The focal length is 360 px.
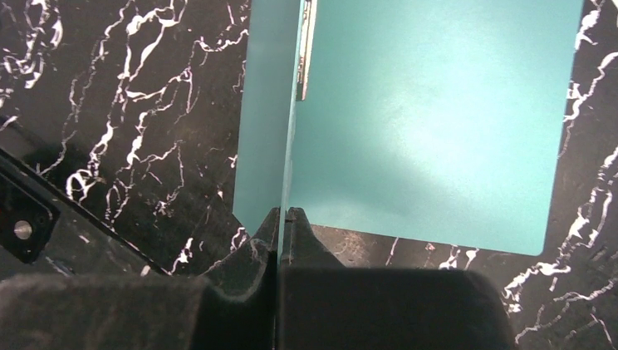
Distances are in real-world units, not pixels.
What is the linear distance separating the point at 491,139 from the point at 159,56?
296 millimetres

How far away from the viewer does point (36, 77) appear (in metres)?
0.360

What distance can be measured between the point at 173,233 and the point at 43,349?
13.12 inches

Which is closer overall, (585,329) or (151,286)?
(151,286)

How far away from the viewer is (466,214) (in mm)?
285

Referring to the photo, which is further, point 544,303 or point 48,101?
point 48,101

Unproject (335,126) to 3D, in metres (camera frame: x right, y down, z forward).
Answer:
(0.022, -0.040, 0.297)

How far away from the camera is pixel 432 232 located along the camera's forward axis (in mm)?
290

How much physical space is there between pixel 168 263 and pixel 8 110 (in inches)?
9.34

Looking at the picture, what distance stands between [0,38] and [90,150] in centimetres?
15.6

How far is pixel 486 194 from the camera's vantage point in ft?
0.923

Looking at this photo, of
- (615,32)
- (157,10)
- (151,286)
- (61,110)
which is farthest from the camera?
(61,110)

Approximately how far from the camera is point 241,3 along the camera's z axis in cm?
31.1

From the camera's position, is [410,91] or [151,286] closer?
[151,286]

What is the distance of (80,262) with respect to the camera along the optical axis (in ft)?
1.210

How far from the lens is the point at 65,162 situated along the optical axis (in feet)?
1.181

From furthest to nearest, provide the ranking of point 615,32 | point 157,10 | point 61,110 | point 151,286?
1. point 61,110
2. point 157,10
3. point 615,32
4. point 151,286

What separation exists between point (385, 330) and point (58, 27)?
0.439 metres

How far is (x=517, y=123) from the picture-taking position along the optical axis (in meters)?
0.274

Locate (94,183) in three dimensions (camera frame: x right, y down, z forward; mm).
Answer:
(-215, 8, 355)

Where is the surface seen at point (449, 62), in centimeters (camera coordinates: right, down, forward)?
(10.9, -8.7, 27.9)

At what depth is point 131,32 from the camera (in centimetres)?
33.5

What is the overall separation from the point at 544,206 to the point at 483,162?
0.056 metres
